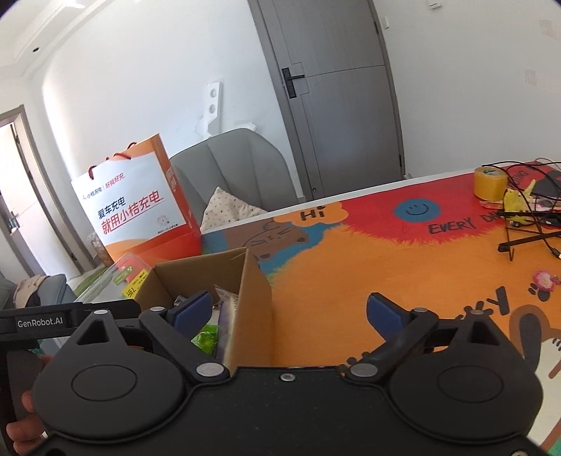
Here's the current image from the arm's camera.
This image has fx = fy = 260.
The depth of point (x=177, y=119) is 1.77m.
For point (x=126, y=245) versus point (x=99, y=153), the deeper object is point (x=99, y=153).
For point (x=376, y=200) versus point (x=95, y=257), the deeper object is point (x=95, y=257).
Looking at point (x=428, y=291) and point (x=92, y=252), the one further back is point (x=92, y=252).
The segment joining point (x=428, y=291) and point (x=126, y=245) has a length of 0.56m.
Point (x=99, y=153) and point (x=376, y=200) are 2.39m apart.
